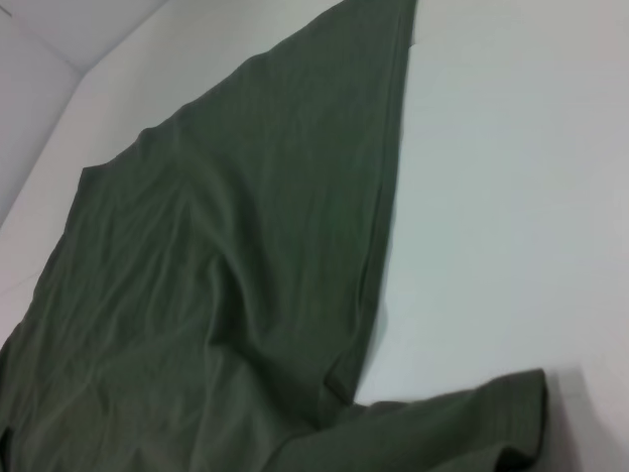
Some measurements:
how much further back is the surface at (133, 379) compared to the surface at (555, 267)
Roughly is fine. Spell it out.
One hundred eighty-five millimetres
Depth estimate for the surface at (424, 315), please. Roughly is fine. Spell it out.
Two hundred ninety-eight millimetres
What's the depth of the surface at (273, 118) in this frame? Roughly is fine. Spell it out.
Five hundred forty-three millimetres
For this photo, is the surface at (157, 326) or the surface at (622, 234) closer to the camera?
The surface at (622, 234)
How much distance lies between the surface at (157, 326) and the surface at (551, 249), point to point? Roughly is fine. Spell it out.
Three hundred eight millimetres
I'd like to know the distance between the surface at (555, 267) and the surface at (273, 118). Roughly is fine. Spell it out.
Three hundred thirty-five millimetres
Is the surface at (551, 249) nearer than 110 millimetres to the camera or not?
Nope
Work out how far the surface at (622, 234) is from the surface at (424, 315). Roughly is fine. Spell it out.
Ninety-five millimetres
